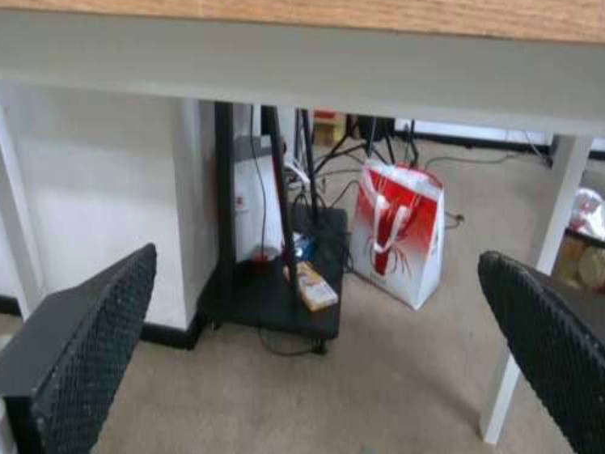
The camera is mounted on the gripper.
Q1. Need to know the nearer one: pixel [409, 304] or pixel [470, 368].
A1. pixel [470, 368]

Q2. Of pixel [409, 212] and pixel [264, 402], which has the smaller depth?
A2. pixel [264, 402]

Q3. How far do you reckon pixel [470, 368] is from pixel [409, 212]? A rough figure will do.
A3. 404 mm

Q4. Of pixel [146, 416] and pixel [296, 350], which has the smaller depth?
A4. pixel [146, 416]

